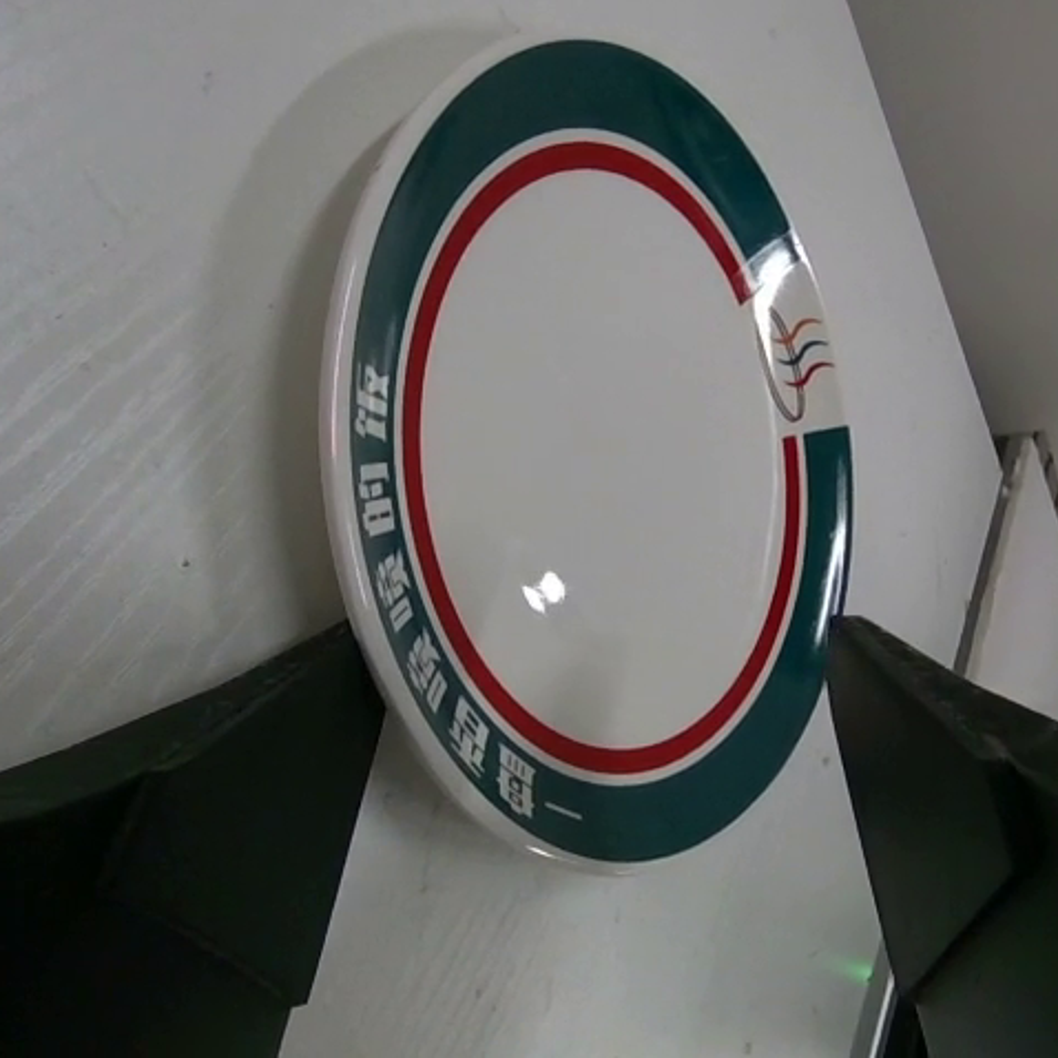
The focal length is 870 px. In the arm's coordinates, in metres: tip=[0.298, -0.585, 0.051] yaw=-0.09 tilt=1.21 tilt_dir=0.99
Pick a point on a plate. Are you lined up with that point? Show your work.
Plate: at (583, 439)
Going straight down, the gripper lands at: (506, 631)
Gap right in the picture ≈ 0.020 m
Gap up in the picture ≈ 0.040 m
Picture right, in the arm's axes = (cos(yaw), sin(yaw)) = (cos(-0.09), sin(-0.09)) = (0.996, -0.090)
Picture up, in the arm's axes = (-sin(yaw), cos(yaw)) = (0.090, 0.996)
Move = gap right × picture right + gap up × picture up = 0.020 × (0.996, -0.090) + 0.040 × (0.090, 0.996) = (0.024, 0.038) m
Target = tip + move = (0.298, -0.585) + (0.024, 0.038) = (0.322, -0.547) m
Distance to move = √(0.024² + 0.038²) = 0.045 m
Lined up (within 0.02 m)? 0.045 ≥ 0.02, so no
